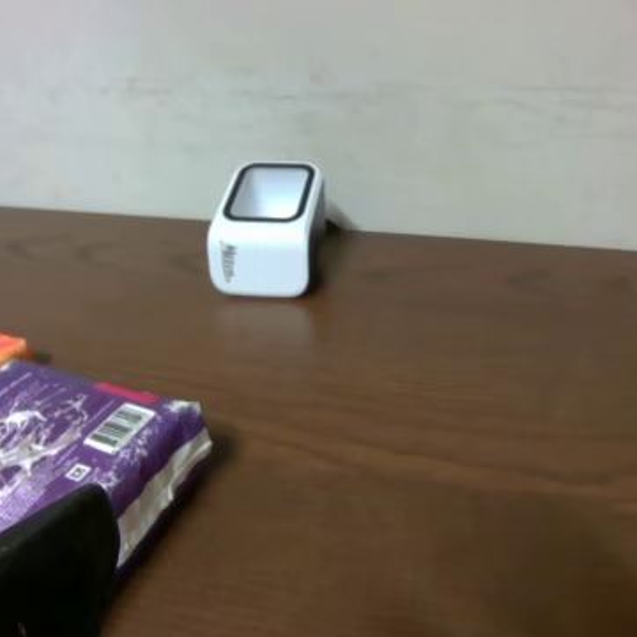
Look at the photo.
<question>Is the gripper's left side, from the camera's view, the side facing the purple packet at column 46, row 432?</question>
<answer>yes</answer>
<question>Within the frame, could more equal-width items be lined up side by side to the right of the barcode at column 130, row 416 than to its left?</question>
<answer>yes</answer>
<question>Suppose the picture is rotated 270 degrees counterclockwise. Is the barcode then in the top or bottom half?</question>
<answer>top</answer>
<question>Is the purple packet at column 46, row 432 inside a full-height crop that spans from the image's left edge to the gripper?</question>
<answer>yes</answer>
